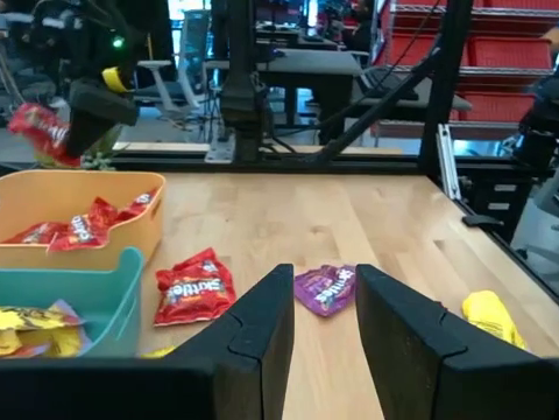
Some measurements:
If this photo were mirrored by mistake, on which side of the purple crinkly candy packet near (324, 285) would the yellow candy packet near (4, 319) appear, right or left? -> right
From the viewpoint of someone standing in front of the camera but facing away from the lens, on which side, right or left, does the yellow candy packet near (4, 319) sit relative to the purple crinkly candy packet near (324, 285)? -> left
